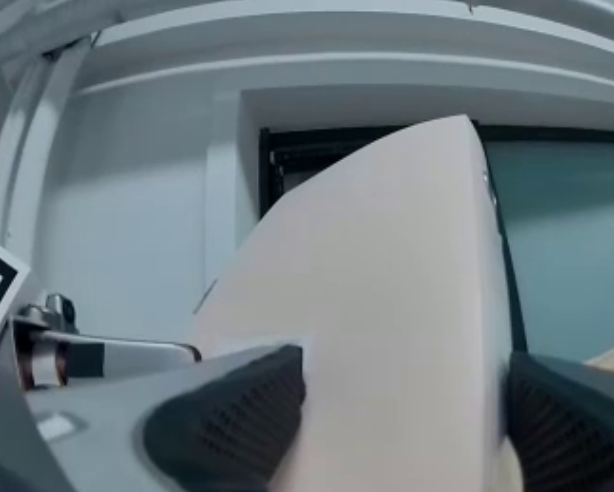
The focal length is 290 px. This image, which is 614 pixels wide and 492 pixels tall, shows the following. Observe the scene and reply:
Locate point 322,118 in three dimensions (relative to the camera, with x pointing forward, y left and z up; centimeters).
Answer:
(110.8, -4.2, 51.0)

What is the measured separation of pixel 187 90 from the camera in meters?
0.968

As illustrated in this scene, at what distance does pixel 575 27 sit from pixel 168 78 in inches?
63.78

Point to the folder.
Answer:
[383, 354]

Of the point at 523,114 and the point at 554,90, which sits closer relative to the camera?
the point at 554,90

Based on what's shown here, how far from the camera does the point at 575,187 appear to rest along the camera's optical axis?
1050 mm

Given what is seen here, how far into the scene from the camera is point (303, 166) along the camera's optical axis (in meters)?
1.169

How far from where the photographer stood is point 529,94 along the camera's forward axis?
0.829 metres

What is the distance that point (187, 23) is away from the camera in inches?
33.85

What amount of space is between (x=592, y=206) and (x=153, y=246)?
1.966 meters

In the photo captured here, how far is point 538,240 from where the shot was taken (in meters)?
1.042

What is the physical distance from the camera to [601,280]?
96.0 centimetres

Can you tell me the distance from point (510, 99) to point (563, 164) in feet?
1.942

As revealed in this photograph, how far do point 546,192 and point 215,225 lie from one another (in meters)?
1.453

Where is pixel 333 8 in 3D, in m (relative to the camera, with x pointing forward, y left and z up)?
(0.803, -0.036, 0.803)

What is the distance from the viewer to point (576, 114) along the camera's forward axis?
0.918 m

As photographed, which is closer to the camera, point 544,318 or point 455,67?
point 455,67
